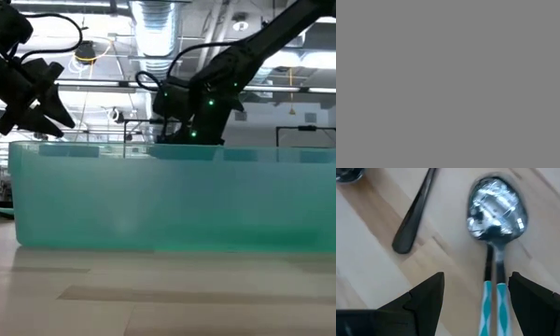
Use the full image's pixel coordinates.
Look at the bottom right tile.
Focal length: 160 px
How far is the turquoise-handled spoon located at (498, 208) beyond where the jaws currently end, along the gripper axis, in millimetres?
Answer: 16 mm or so.
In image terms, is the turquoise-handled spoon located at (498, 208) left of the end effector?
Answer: No
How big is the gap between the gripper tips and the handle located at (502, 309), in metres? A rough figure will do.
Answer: 0.03 m in a straight line.
